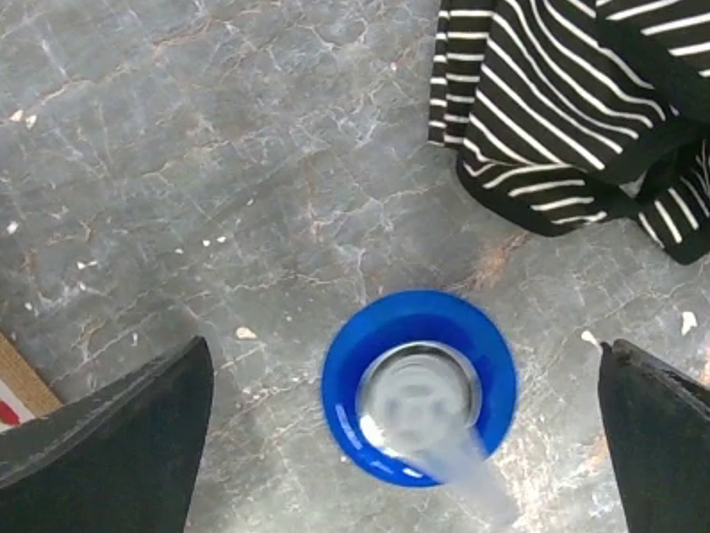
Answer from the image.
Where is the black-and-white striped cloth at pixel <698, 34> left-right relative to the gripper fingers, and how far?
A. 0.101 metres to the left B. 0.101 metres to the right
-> B.
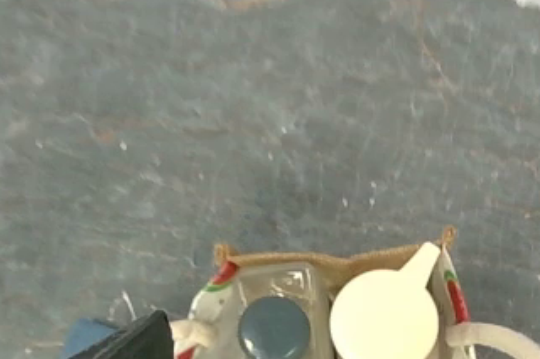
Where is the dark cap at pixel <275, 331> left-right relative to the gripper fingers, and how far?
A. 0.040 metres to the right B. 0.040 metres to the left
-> B.
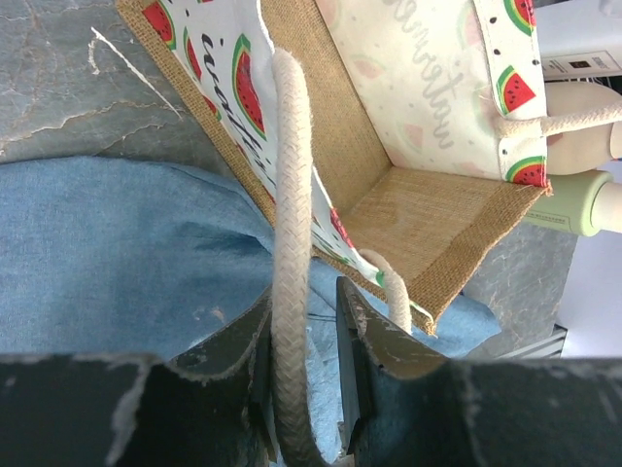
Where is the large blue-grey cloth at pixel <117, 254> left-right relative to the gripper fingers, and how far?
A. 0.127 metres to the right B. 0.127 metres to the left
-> B.
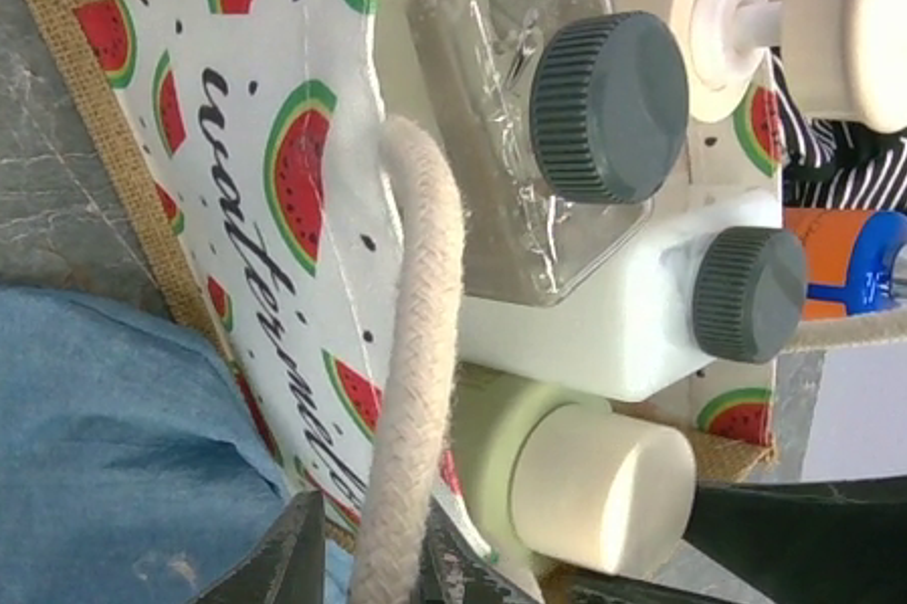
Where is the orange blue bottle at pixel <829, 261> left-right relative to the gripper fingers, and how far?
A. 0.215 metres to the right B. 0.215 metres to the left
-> A.
